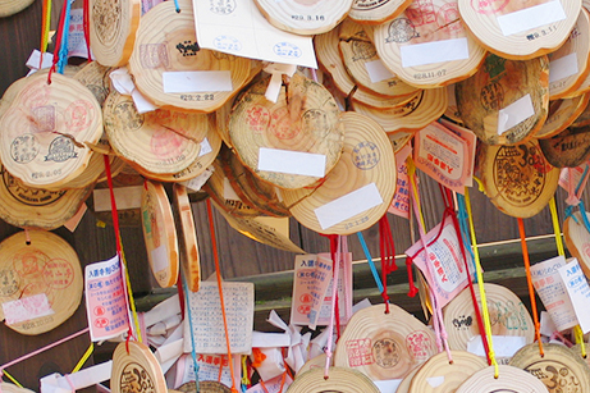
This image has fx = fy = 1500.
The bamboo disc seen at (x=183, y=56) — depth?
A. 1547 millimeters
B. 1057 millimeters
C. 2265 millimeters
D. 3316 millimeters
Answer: B
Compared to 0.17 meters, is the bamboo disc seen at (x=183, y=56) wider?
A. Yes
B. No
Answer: B
